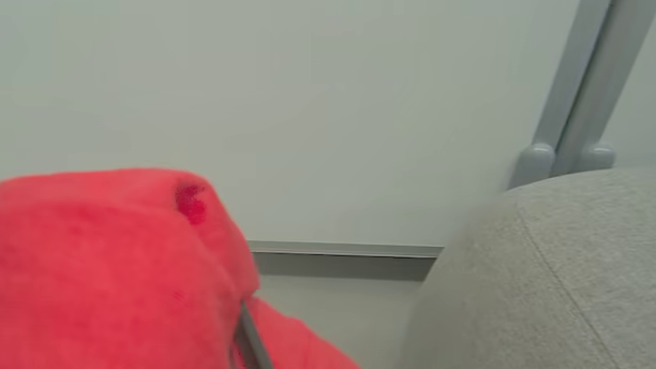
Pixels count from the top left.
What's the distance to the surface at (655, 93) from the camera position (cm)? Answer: 69.4
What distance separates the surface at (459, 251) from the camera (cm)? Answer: 44.1
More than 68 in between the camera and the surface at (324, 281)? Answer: No.
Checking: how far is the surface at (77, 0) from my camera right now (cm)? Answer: 57.2
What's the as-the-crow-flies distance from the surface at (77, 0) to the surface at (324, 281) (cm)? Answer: 51.0
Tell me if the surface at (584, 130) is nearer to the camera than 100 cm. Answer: Yes.
